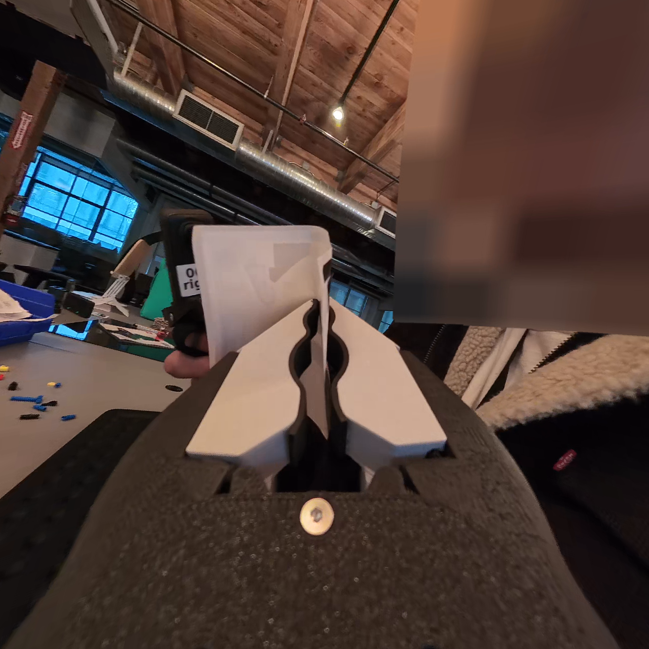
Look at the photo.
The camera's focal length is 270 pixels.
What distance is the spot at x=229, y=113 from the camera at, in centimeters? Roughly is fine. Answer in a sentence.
The spot at x=229, y=113 lies at roughly 382 cm from the camera.
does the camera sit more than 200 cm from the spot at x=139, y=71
Yes.
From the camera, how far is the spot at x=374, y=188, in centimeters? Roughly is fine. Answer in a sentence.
The spot at x=374, y=188 sits 449 cm from the camera.
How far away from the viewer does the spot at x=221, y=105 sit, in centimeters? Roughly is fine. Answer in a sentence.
The distance from the camera to the spot at x=221, y=105 is 378 cm.
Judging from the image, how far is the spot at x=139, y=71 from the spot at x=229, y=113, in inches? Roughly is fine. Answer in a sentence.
The distance from the spot at x=139, y=71 to the spot at x=229, y=113 is 41 in.
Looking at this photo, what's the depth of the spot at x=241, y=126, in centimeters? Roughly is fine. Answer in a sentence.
The estimated depth of the spot at x=241, y=126 from the camera is 317 cm.
